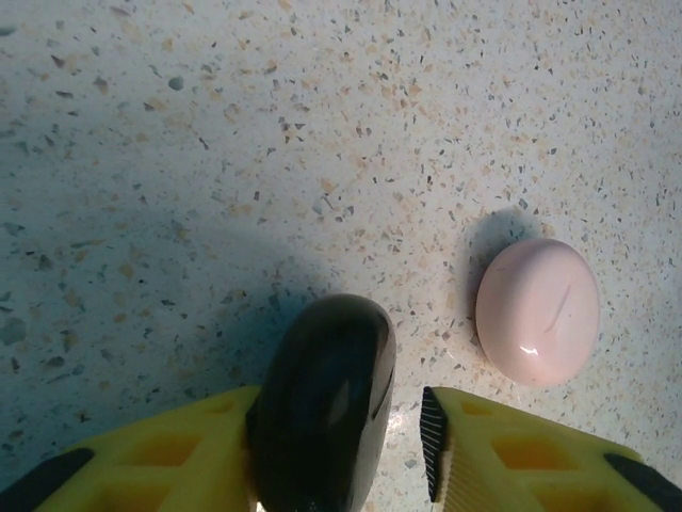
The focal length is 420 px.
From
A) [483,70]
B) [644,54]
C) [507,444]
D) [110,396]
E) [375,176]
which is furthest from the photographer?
[644,54]

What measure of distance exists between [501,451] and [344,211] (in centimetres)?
7.1

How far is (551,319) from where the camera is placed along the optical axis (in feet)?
0.423

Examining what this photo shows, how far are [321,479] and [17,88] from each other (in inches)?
3.75

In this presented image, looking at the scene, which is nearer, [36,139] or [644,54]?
[36,139]

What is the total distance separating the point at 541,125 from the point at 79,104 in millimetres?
152

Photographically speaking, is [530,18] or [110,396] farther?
[530,18]

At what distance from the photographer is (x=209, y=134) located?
100mm

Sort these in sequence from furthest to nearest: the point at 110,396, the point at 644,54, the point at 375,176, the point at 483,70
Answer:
the point at 644,54 → the point at 483,70 → the point at 375,176 → the point at 110,396

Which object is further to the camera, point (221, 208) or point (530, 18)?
point (530, 18)

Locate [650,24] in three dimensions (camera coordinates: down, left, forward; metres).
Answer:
(-0.110, -0.148, 0.196)

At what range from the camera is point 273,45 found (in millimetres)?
107

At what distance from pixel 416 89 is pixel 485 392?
104 millimetres

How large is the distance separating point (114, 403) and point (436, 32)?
0.139 m

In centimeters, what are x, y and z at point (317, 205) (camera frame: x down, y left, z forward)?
(-1.4, 0.6, 11.3)

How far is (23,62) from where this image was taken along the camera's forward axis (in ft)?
0.271

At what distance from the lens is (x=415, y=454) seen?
128mm

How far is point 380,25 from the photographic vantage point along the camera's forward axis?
123 millimetres

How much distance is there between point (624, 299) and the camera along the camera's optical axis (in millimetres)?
185

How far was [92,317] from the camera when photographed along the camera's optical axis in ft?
0.289

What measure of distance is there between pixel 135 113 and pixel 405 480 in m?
0.125

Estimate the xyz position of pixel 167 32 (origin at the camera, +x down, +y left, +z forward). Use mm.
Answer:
(-52, 40, 95)

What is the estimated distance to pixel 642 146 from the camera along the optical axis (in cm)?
19.2
